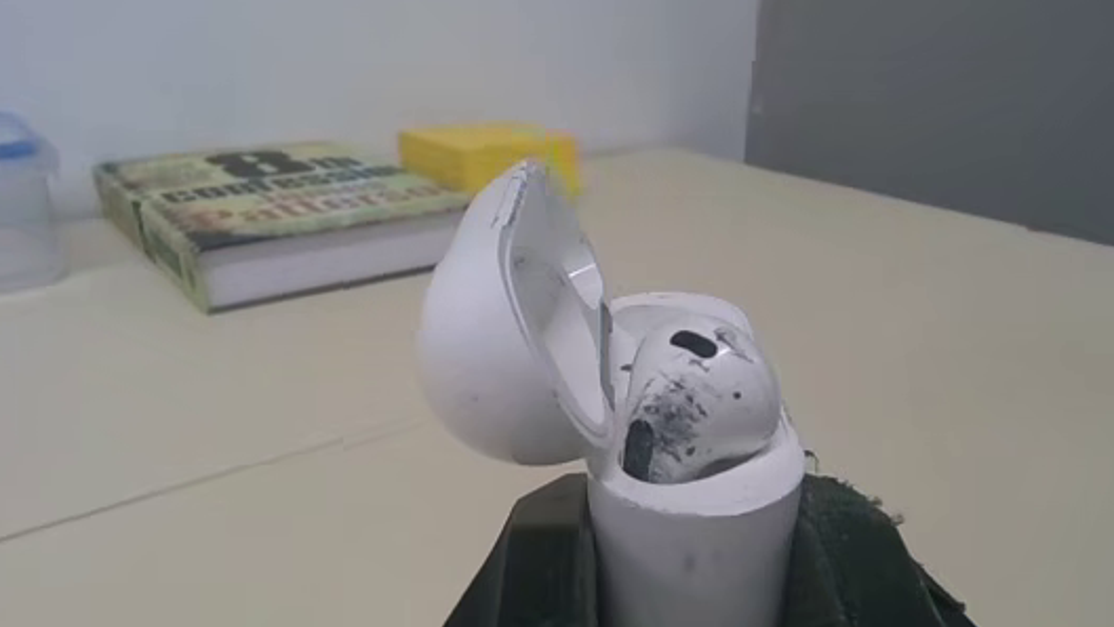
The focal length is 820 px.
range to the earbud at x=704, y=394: 0.074 m
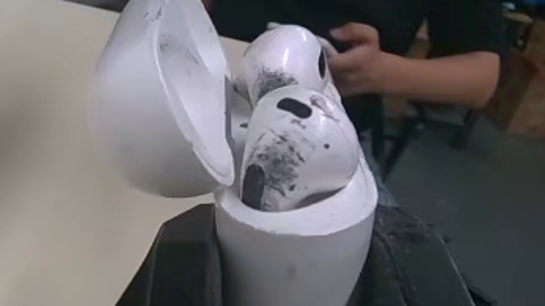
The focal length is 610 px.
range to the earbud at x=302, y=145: 0.070 m
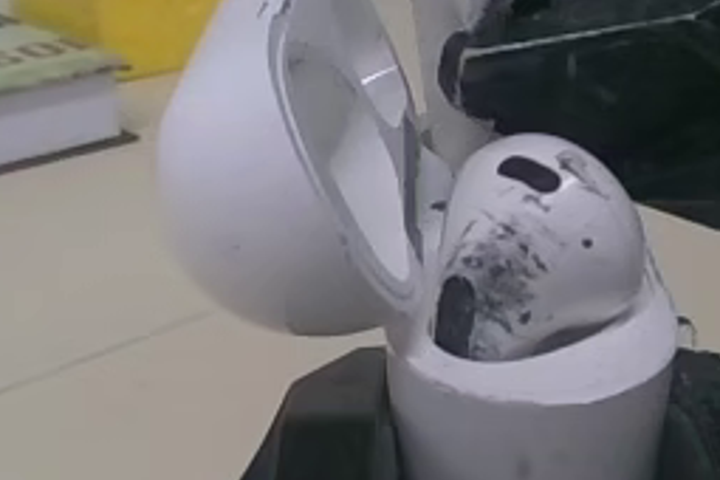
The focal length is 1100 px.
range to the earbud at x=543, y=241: 0.071 m
